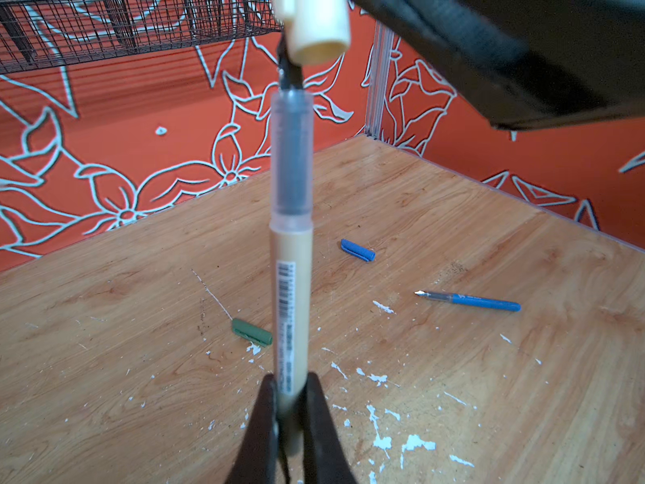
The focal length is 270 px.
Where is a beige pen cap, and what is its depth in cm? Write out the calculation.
Position in the image: (317, 33)
Edges: (284, 33), (350, 33)
Apparent size = 350 − 284 = 66 px
True size ≈ 1.3 cm
Distance from the camera = focal length × true size ÷ apparent size = 270 × 1.3 ÷ 66 = 5.3 cm
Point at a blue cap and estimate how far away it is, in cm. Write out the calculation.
Position in the image: (357, 250)
Edges: (340, 243), (374, 258)
Apparent size = √((374 − 340)² + (258 − 243)²) = 37 px
True size ≈ 5.7 cm
Distance from the camera = focal length × true size ÷ apparent size = 270 × 5.7 ÷ 37 = 41.6 cm
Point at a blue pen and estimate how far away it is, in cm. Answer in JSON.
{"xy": [473, 301], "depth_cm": 35.3}
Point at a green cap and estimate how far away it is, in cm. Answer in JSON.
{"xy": [251, 332], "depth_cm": 33.9}
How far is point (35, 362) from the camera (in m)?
0.337
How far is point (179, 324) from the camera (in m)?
0.364
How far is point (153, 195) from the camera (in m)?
0.573
